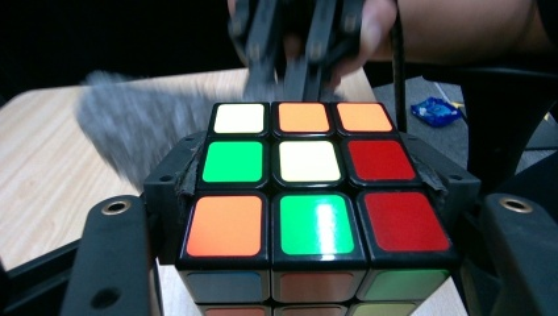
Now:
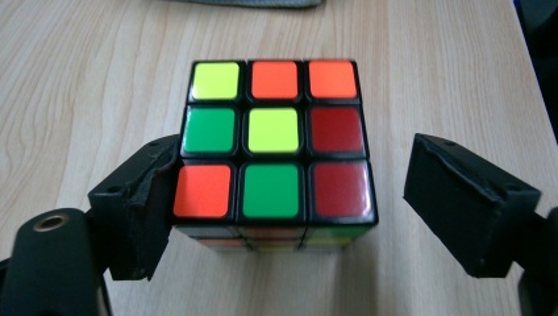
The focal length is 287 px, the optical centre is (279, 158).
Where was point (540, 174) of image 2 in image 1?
out of view
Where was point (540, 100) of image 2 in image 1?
hidden
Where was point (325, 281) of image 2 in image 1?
out of view
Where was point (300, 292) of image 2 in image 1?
out of view
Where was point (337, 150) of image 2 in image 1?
moved
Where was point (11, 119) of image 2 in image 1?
out of view
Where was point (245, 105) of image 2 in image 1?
moved
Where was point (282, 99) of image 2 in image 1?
moved
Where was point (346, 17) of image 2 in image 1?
hidden
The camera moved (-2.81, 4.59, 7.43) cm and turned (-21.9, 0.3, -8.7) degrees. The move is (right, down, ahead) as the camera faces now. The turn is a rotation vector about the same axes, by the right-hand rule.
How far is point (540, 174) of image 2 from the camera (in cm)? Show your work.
Match in image 1: out of view, so can't triangulate
Estimated depth ~ 13.6 cm
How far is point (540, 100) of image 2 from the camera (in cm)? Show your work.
Match in image 1: hidden, so can't triangulate
Estimated depth ~ 15.5 cm
